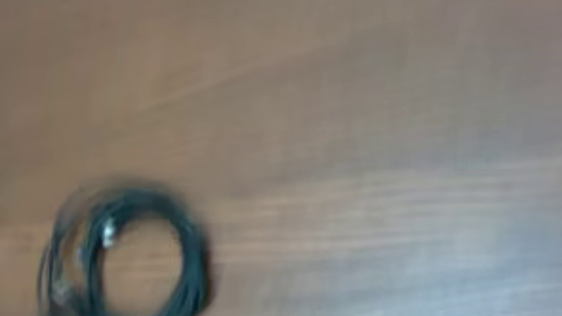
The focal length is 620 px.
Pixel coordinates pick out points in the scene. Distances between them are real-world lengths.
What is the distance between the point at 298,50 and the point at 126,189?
0.176m

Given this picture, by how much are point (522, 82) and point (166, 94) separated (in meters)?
0.276

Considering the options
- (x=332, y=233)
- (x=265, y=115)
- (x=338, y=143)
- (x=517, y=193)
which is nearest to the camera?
(x=517, y=193)

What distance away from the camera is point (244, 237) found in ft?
1.461

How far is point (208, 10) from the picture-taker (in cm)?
54.9

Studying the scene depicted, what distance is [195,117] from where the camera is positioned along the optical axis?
50.5 centimetres

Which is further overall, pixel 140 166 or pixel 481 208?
pixel 140 166

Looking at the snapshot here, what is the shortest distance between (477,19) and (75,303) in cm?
36.8

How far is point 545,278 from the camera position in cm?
37.3

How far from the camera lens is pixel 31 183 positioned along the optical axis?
0.530 m

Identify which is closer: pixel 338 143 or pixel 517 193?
pixel 517 193

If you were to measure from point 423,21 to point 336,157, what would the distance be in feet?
0.404

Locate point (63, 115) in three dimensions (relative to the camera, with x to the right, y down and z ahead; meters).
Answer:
(-0.194, -0.038, 0.550)

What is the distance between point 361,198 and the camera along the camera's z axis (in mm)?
431

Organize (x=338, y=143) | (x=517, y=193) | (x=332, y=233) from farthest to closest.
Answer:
(x=338, y=143) > (x=332, y=233) > (x=517, y=193)

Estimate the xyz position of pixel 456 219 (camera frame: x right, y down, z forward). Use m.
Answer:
(0.114, 0.041, 0.405)

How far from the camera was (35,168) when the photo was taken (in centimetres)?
53.4

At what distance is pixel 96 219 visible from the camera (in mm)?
489

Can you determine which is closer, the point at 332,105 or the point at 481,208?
the point at 481,208

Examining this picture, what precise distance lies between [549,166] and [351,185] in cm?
12.8

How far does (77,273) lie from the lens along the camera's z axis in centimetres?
47.6

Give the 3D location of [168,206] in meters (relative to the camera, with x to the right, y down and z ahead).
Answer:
(-0.087, 0.038, 0.471)

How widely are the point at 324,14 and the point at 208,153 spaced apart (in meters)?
0.145
